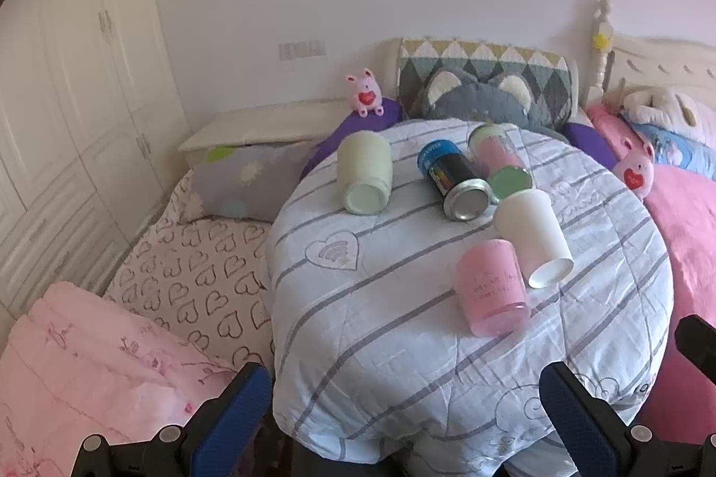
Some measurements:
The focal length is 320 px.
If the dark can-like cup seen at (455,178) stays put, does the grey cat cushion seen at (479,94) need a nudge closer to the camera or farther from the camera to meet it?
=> closer
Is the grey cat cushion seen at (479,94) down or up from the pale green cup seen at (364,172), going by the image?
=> up
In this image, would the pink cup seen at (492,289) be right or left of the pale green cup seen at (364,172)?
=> right
